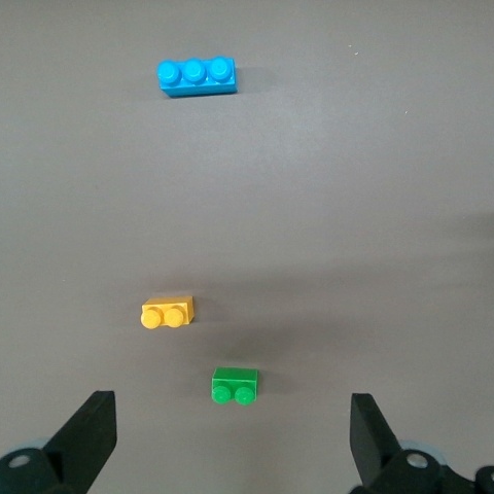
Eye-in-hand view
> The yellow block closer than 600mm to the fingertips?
yes
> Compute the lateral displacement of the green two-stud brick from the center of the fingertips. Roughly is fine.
left by 26mm
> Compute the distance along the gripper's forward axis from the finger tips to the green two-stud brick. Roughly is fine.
376mm
